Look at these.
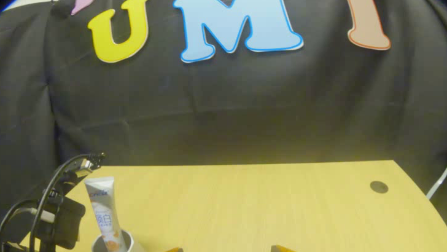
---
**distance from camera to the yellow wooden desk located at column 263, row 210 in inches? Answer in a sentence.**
Looking through the camera, the yellow wooden desk located at column 263, row 210 is about 14.9 inches away.

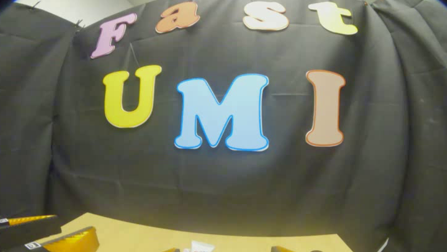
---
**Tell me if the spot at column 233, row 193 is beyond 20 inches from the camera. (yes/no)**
yes

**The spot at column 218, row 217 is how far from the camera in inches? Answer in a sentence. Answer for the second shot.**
The camera sees the spot at column 218, row 217 at a depth of 26.7 inches.

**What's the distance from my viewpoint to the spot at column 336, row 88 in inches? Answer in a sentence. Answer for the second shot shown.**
The spot at column 336, row 88 is at a depth of 25.3 inches.

